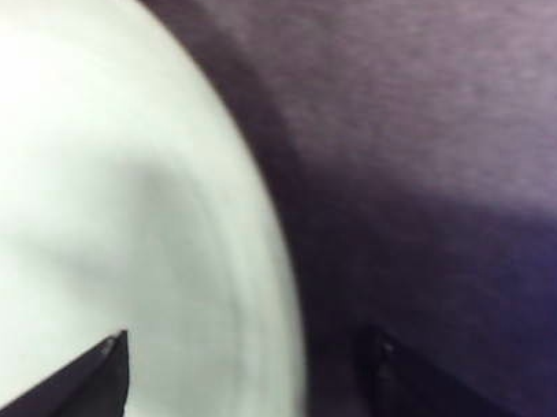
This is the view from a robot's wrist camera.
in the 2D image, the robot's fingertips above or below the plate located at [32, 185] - below
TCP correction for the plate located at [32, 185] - 6.1 cm left and 2.0 cm up
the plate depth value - 17.8 cm
